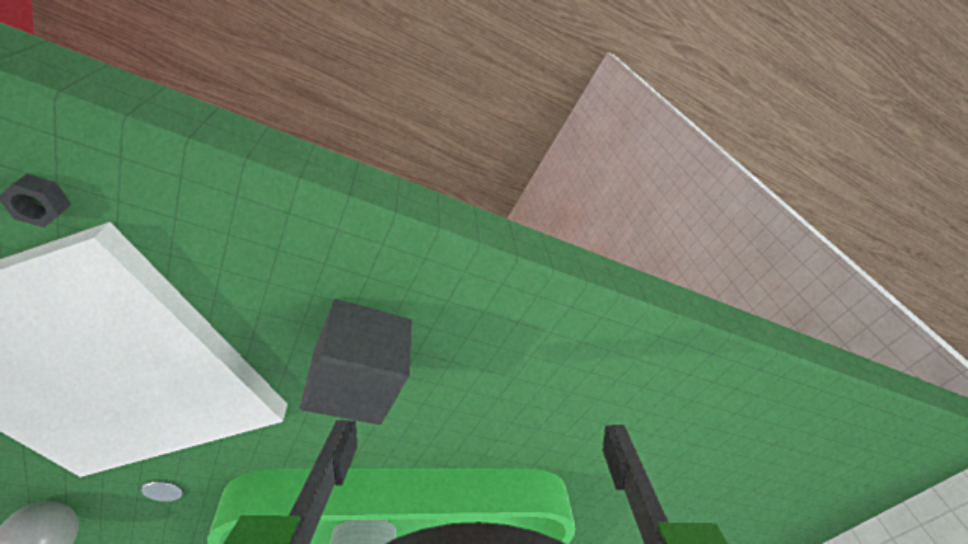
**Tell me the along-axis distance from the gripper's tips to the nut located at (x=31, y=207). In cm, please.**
0.6 centimeters

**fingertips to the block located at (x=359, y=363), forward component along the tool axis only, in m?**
0.007 meters

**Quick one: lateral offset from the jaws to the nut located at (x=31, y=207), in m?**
0.135 meters to the left

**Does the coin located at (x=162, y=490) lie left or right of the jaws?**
Left

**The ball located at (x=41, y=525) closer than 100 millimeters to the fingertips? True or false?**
False

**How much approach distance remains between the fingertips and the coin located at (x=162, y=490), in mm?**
63 millimeters

